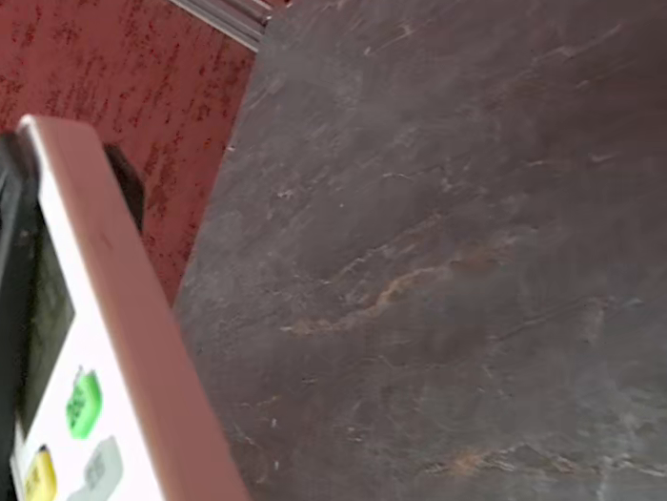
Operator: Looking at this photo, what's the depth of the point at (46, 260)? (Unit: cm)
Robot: 10.5 cm
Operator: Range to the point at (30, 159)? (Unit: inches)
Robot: 4.1 in
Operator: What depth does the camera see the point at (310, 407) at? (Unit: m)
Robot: 0.422 m
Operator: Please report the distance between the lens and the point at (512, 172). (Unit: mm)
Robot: 374 mm
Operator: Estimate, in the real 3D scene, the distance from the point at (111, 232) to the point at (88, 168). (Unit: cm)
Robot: 1.5 cm
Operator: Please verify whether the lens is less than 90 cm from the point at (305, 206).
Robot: Yes
